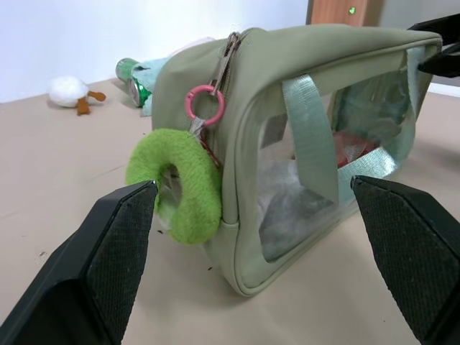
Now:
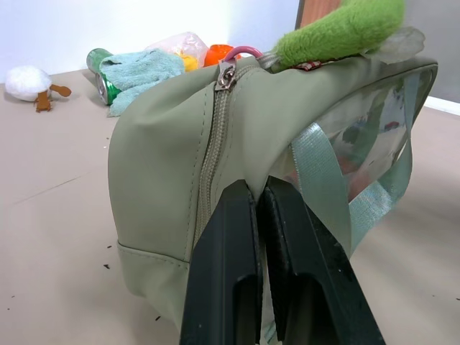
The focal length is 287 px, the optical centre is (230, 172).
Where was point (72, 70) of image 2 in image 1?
[102, 80]
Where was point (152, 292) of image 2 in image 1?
hidden
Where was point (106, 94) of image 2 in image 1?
[137, 97]
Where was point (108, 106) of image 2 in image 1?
[140, 107]
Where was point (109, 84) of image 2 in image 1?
[141, 87]
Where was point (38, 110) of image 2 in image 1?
[79, 114]
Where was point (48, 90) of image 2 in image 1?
[86, 96]
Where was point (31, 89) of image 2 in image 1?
[72, 96]
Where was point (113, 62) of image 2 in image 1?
[143, 68]
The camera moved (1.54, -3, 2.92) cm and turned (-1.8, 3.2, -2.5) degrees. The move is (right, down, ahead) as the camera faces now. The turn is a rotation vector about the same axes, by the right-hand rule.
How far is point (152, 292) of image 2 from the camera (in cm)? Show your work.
Same point in image 1: hidden, so can't triangulate
Depth by eye ≈ 15.2 cm
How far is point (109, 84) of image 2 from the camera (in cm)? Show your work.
Same point in image 1: (141, 87)
Lens distortion: small
Corrected for the turn = (141, 87) rotated by (1.8, -3.2, 2.5) degrees = (126, 71)
Parallax in x = 126 − 109 = 17 px
Pixels from centre = 126 − 230 = -104 px
Depth = (focal length × move right − pixels from centre × move ahead) / parallax = (287 × 1.54 − (-104) × 2.92) / 17 = (441.98 − (-303.68)) / 17 = 745.66 / 17 = 43.9 cm
